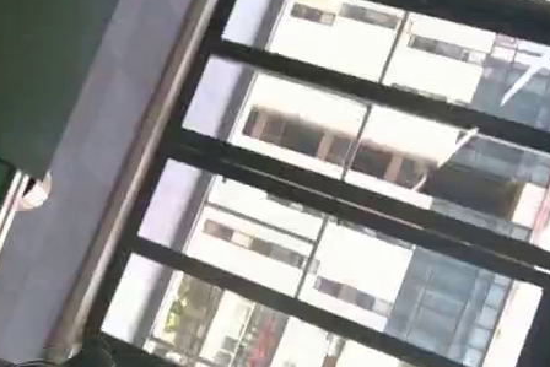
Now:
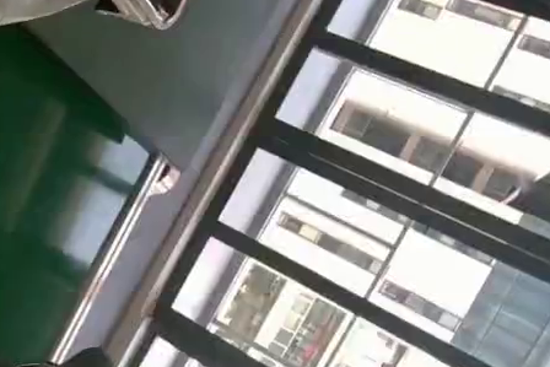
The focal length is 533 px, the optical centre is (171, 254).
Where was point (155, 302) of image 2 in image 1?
[83, 327]
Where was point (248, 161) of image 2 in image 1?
[160, 173]
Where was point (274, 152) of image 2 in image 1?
[186, 162]
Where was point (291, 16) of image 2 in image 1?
[185, 25]
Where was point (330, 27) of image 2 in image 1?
[226, 35]
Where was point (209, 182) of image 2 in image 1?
[123, 198]
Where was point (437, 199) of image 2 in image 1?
[351, 192]
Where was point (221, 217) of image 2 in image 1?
[141, 232]
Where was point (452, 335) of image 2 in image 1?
[385, 321]
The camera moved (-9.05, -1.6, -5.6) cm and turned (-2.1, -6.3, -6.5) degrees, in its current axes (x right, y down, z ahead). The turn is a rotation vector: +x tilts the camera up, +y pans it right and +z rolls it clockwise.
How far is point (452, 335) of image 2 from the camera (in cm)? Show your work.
Same point in image 1: (385, 321)
Lens distortion: small
With the camera's turn undone = (385, 321) rotated by (2.1, 6.3, 6.5) degrees = (447, 332)
Parallax in x = 447 − 452 = -5 px, too small to triangulate
Depth ≈ 260.2 cm
